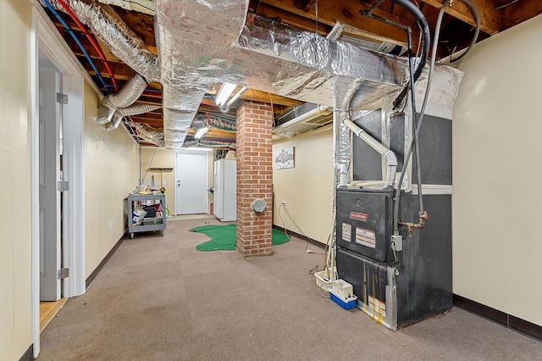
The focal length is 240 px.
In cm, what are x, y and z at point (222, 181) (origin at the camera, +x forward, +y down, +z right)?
(648, 3, -133)

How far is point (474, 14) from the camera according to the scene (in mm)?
1721

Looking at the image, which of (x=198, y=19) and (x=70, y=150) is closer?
(x=198, y=19)

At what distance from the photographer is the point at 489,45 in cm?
205

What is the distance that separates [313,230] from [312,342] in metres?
2.70

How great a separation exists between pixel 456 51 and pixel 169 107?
297 cm

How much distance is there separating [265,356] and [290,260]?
1.88 meters

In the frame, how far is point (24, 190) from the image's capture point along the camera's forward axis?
145 cm

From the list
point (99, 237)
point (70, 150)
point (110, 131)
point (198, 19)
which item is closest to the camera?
point (198, 19)

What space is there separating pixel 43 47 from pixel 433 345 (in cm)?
364

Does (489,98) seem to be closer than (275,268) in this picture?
Yes

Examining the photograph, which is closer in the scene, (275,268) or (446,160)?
(446,160)

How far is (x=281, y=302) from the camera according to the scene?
2273 millimetres

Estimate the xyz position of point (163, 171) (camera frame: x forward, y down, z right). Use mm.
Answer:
(7312, -274, -3333)

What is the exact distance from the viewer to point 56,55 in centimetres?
194

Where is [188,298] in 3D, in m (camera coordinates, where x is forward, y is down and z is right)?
(2.32, 1.16, -0.81)

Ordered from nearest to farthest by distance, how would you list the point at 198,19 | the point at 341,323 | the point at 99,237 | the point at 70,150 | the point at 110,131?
the point at 198,19, the point at 341,323, the point at 70,150, the point at 99,237, the point at 110,131

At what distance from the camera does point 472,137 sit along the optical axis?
7.05 feet

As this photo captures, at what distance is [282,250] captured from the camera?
3934mm

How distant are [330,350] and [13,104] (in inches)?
97.7

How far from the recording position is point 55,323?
1895 millimetres

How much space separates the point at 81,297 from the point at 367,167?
3.08 meters

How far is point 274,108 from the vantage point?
411cm
